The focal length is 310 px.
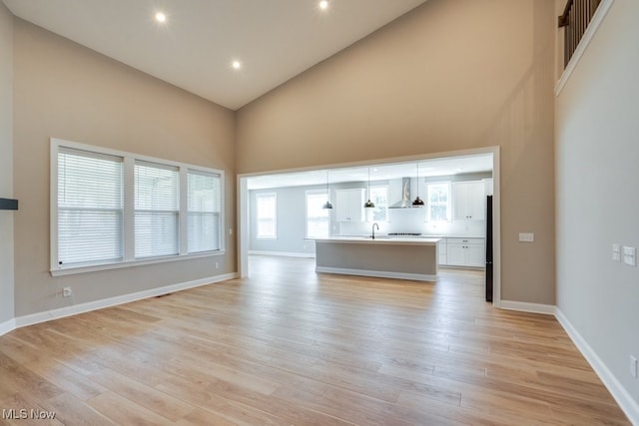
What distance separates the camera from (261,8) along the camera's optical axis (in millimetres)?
4164

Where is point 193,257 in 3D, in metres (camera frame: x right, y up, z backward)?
(-2.50, -0.89, -6.05)

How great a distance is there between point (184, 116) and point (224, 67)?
124 centimetres

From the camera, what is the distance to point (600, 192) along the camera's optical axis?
101 inches

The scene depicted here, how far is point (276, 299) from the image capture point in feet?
16.5

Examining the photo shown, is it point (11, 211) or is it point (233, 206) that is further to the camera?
point (233, 206)

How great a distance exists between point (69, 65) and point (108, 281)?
314 centimetres

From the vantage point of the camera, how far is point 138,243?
201 inches

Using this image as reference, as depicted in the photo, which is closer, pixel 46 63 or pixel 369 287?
pixel 46 63

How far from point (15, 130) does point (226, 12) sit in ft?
9.85

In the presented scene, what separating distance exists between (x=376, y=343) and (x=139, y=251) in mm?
4162

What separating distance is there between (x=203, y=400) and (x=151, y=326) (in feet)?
6.53

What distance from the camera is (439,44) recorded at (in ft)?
15.8

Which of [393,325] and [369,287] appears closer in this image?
[393,325]

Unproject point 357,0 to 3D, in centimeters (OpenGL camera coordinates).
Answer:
(56, 312, -449)

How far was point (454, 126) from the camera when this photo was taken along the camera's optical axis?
15.4 ft

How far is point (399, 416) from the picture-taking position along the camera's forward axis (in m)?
2.01

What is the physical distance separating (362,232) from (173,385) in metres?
8.21

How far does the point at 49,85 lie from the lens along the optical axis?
4043 mm

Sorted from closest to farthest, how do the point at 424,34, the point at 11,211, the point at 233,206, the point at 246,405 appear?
the point at 246,405 → the point at 11,211 → the point at 424,34 → the point at 233,206

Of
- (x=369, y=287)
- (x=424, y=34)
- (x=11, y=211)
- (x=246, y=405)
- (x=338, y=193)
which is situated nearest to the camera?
(x=246, y=405)

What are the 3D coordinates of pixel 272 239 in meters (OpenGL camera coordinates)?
(-1.85, -1.05, -11.92)

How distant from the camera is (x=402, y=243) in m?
6.60
